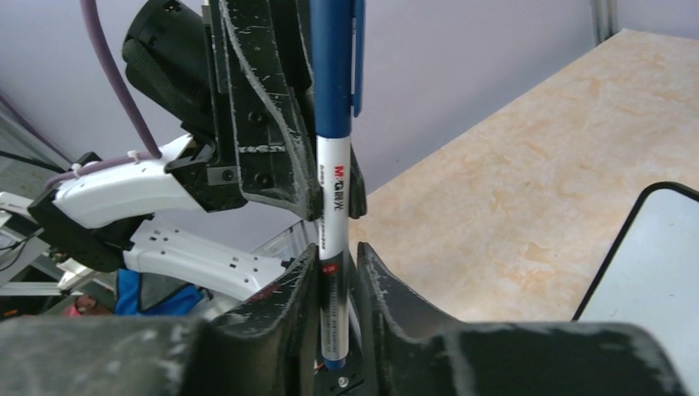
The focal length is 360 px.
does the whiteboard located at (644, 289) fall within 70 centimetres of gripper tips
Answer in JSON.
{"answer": true}
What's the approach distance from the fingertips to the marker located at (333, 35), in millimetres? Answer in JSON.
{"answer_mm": 10}
